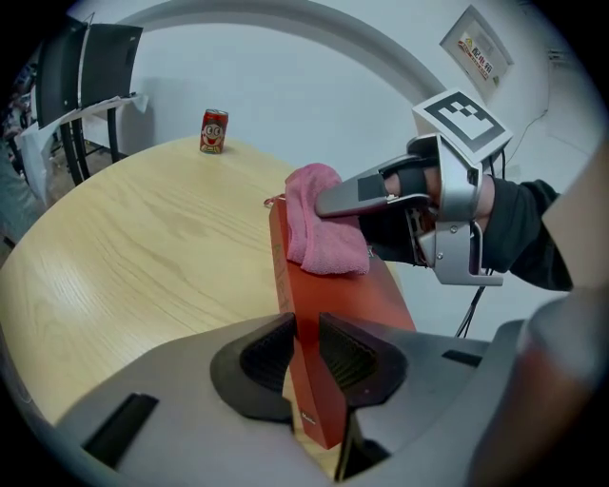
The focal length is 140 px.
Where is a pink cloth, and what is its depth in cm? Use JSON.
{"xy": [322, 228], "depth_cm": 14.0}
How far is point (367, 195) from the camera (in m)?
0.107
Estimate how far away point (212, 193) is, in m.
0.183
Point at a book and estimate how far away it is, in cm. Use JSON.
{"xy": [347, 291], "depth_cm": 14.3}
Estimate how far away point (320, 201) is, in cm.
14.1
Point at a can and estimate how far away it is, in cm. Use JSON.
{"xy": [214, 130], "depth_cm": 21.4}
